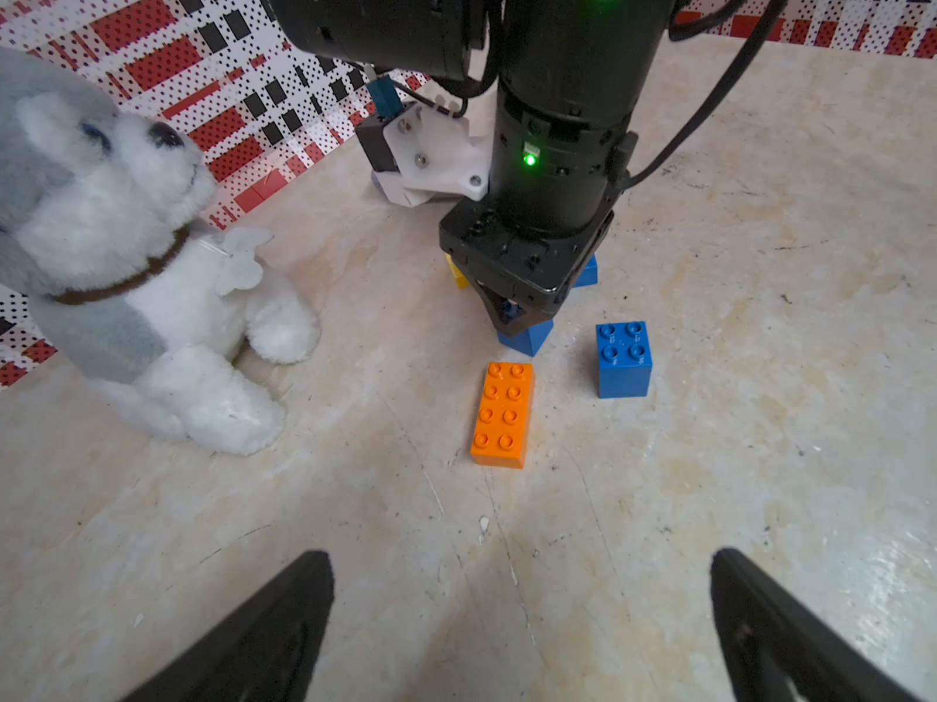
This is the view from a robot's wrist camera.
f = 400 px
Does the thicker orange brick near (508, 386) lie closer than 40 centimetres to the tips of the claw?
A. Yes B. No
A.
Need depth of the small blue brick near (622, 340) from the camera.
A. 25.0 centimetres B. 14.0 centimetres C. 44.4 centimetres
A.
Give the horizontal offset in the image from the fingertips to the small blue brick near (622, 340).
A. 6.7 centimetres to the right B. 6.7 centimetres to the left
A.
